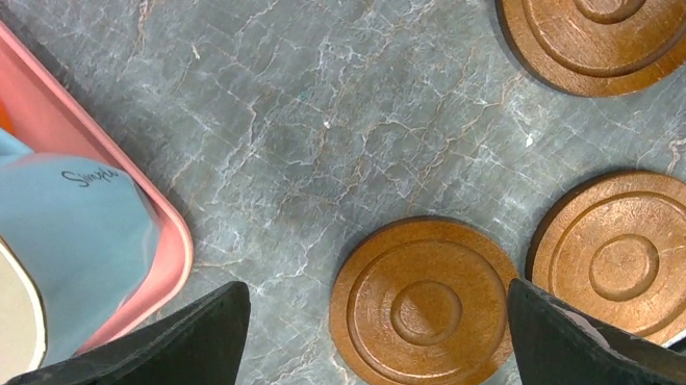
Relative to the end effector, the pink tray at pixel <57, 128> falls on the left.
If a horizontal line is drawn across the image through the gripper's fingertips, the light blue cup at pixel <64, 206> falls above it.
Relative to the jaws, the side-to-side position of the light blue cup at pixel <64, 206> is 11 centimetres to the left.
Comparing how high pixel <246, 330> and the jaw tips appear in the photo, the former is lower.
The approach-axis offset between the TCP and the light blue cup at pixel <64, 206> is 3 centimetres.
